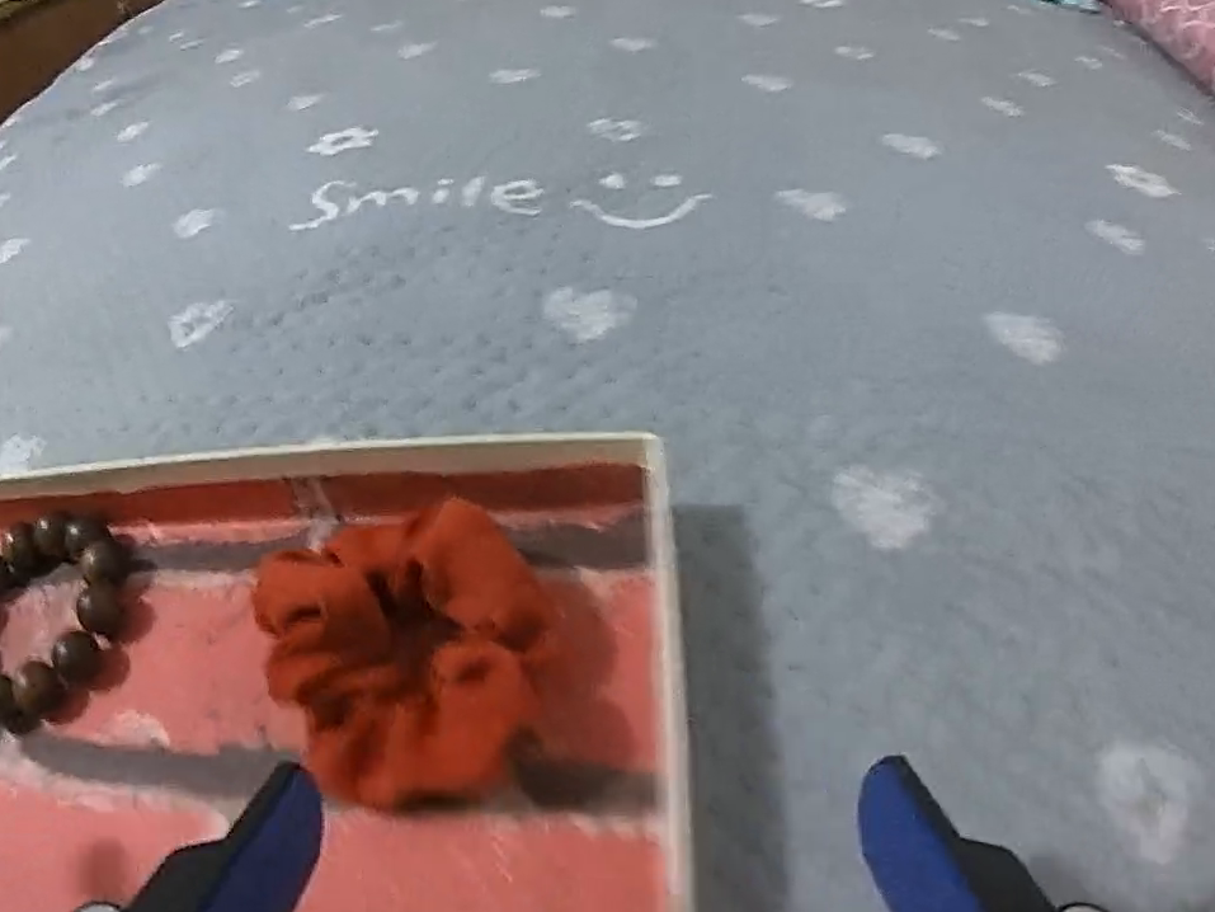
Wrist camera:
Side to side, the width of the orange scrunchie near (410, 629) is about 7.7 cm.
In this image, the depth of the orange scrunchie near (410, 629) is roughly 21.8 cm.
